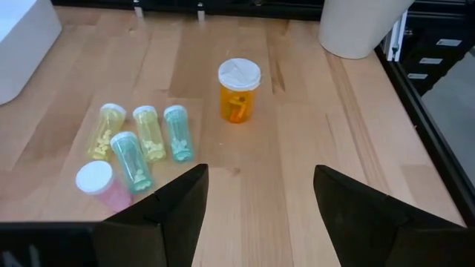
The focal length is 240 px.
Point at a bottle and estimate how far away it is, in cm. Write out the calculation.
Position in the image: (145, 116)
Edge pixels: (143, 106), (156, 161)
Apparent size = √((156 − 143)² + (161 − 106)²) = 57 px
Physical size ≈ 6.4 cm
Depth = focal length × physical size ÷ apparent size = 240 × 6.4 ÷ 57 = 26.9 cm
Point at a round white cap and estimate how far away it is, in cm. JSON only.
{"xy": [113, 106], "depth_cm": 26.8}
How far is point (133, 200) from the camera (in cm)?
23.6
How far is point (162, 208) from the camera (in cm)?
6.6
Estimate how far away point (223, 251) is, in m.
0.217
